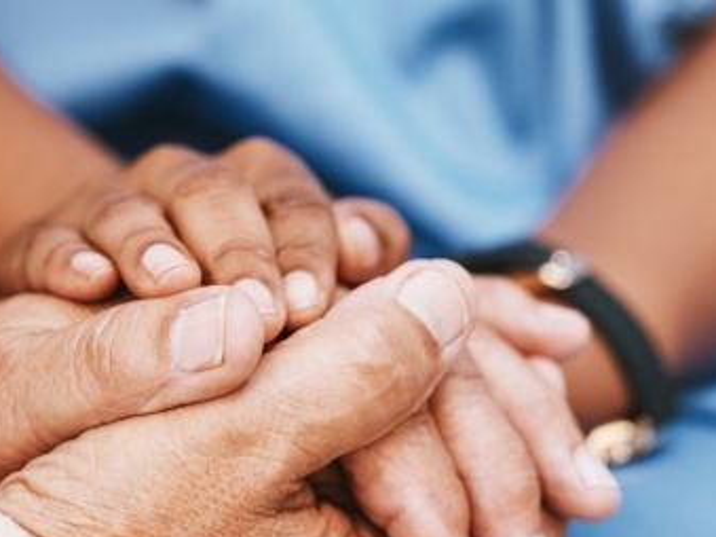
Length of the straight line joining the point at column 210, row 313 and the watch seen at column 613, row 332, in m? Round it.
0.15 metres
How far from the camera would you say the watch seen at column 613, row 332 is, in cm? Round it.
49 centimetres
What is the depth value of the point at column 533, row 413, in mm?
427 millimetres
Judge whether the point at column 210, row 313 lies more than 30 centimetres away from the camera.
yes
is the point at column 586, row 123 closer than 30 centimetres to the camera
no
